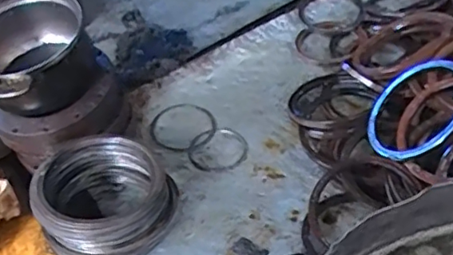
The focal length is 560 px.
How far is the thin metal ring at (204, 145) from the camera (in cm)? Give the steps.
Opposite edges: (188, 152), (248, 152)
True size ≈ 12.9 cm
Size in the image = 248 − 188 = 60 px
Distance from the camera = focal length × true size / size in the image = 560 × 12.9 / 60 = 120.4 cm
